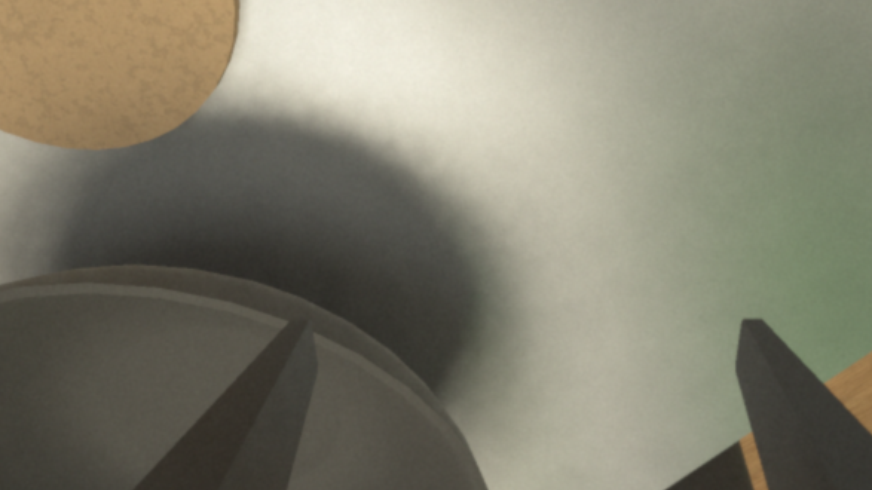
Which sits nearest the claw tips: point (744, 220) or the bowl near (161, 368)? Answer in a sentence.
It would be point (744, 220).
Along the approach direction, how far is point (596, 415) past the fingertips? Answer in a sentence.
It's 3.9 inches.
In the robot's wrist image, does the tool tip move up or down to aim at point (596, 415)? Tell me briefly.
Down, in the image.
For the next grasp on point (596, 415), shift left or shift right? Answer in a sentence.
The answer is right.
